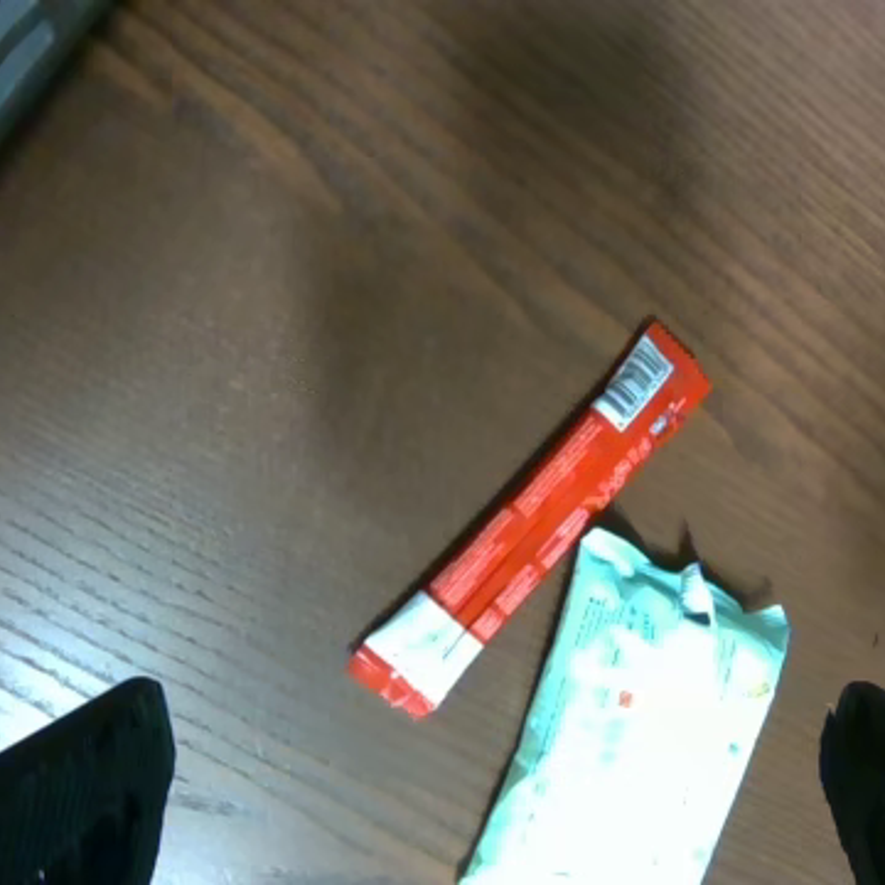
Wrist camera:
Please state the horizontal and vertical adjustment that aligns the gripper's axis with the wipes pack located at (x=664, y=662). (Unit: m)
right 0.056m, down 0.104m
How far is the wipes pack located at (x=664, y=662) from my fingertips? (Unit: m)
approximately 0.174m
